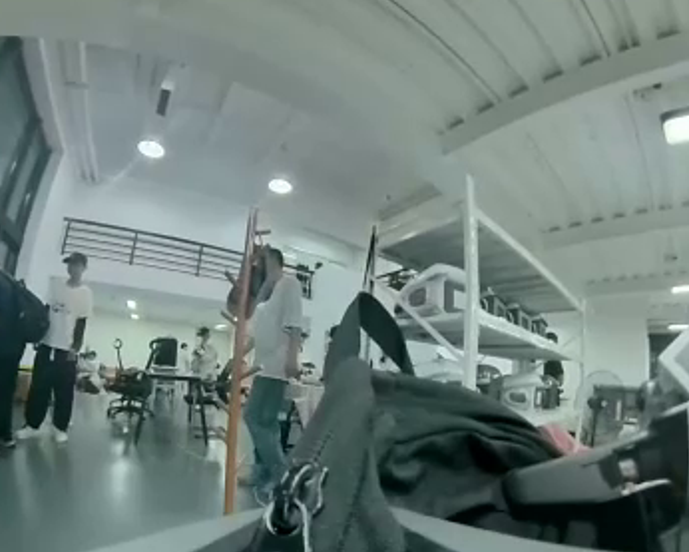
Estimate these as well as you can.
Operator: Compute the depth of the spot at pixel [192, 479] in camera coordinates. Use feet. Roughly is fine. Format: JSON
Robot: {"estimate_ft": 6}
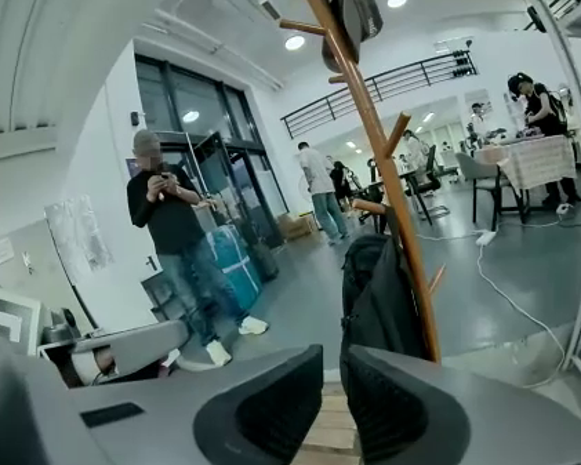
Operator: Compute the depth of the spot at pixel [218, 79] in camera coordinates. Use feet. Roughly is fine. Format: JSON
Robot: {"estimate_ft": 14}
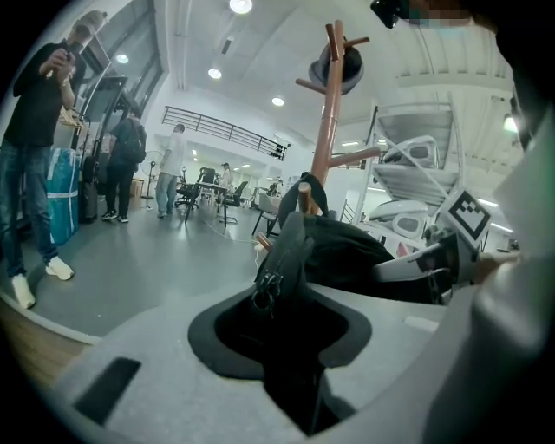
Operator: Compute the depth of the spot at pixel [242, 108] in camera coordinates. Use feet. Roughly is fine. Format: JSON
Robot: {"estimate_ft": 15}
